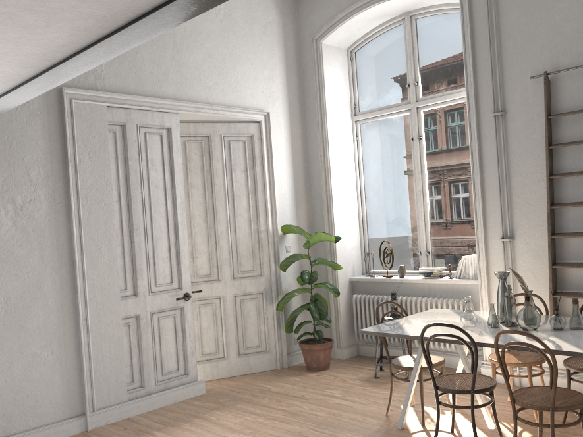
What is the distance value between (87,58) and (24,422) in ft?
10.8

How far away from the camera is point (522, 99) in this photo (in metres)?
5.21

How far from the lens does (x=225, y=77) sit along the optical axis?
20.7 feet

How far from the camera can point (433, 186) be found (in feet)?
21.3

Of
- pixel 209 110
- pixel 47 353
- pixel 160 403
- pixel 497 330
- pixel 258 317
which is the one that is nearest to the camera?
pixel 497 330

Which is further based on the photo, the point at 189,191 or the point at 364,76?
the point at 364,76

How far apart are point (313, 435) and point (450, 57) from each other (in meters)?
4.14

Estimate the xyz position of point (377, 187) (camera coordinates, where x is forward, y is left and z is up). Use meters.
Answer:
(7.02, -1.04, 0.38)

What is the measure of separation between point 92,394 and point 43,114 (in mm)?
2415

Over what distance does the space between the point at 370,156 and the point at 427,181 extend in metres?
0.86

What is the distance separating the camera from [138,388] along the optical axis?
540 cm

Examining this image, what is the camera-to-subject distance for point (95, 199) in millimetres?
5178

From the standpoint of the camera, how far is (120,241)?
5372mm

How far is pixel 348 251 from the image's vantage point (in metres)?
7.01

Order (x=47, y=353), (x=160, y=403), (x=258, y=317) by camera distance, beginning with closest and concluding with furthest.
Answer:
(x=47, y=353) < (x=160, y=403) < (x=258, y=317)

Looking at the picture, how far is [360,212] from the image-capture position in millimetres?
7164

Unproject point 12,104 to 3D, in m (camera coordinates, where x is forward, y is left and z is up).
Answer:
(3.44, 1.62, 0.66)

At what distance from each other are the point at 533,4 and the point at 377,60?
2.14 m

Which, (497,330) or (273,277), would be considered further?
(273,277)

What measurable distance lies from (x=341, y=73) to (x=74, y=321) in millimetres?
4178

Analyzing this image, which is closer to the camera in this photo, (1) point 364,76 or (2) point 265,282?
(2) point 265,282

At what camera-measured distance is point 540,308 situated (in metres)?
5.17

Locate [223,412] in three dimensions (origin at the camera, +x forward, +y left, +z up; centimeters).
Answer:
(520, 61, -173)
